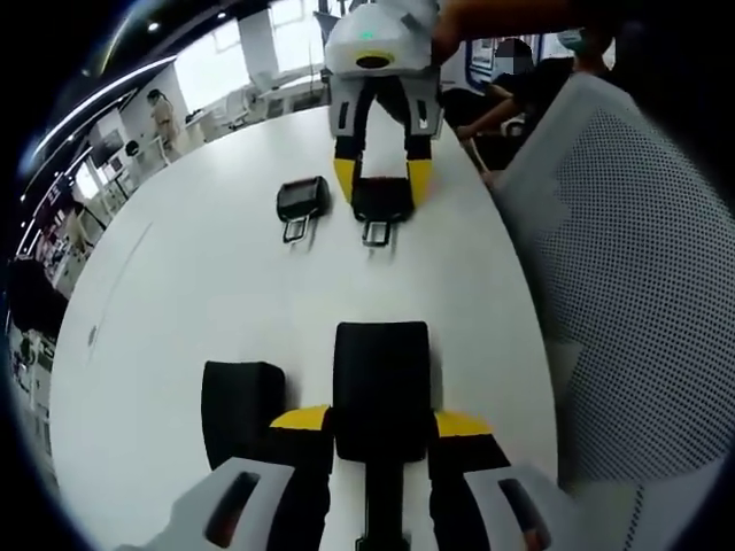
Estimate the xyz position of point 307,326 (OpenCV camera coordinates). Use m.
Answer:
(-0.050, 0.024, 0.168)

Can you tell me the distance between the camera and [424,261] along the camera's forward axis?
19.1 cm

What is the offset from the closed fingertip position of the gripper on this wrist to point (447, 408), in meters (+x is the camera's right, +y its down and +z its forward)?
(0.039, 0.012, 0.017)

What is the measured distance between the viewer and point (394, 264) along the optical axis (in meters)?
0.191

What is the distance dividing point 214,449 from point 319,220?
0.211m

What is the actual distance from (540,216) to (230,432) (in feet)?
0.973

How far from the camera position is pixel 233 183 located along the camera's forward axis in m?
0.302

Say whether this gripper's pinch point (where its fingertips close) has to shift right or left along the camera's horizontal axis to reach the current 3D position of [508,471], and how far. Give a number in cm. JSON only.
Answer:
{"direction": "right", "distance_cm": 3.6}

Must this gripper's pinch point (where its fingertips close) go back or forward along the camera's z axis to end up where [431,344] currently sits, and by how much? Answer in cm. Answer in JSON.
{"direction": "forward", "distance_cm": 3.9}

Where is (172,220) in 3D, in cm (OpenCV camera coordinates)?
(-33.0, -11.5, 27.8)

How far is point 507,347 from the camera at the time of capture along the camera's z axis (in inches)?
5.84

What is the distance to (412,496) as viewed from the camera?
0.344 feet

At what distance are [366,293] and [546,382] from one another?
5.77 inches

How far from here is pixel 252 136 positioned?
1.453 ft

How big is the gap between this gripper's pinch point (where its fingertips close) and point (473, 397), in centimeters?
6.0

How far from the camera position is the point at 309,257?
0.661 ft

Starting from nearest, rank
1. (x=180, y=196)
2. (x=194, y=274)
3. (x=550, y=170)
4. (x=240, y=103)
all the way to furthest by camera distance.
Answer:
1. (x=550, y=170)
2. (x=194, y=274)
3. (x=180, y=196)
4. (x=240, y=103)

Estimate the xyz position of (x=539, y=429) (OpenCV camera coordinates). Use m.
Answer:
(0.105, 0.090, 0.115)

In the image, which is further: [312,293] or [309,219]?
[309,219]

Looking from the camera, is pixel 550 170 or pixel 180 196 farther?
pixel 180 196

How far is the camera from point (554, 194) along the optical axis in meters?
0.169

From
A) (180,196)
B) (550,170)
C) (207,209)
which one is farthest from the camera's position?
(180,196)

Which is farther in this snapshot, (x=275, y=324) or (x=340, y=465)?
(x=275, y=324)

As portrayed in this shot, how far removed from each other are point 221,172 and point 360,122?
0.312m

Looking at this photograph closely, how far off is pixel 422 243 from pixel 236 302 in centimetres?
16.7

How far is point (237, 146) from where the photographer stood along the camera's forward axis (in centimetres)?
41.7

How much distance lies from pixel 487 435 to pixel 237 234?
27.6cm
